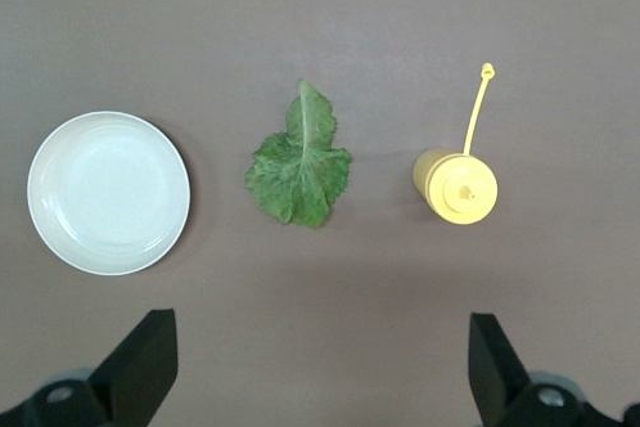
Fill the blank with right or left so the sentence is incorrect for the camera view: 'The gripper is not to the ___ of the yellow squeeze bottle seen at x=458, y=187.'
left
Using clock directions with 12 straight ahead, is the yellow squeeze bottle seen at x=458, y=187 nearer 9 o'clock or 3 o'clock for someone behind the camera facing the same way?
3 o'clock
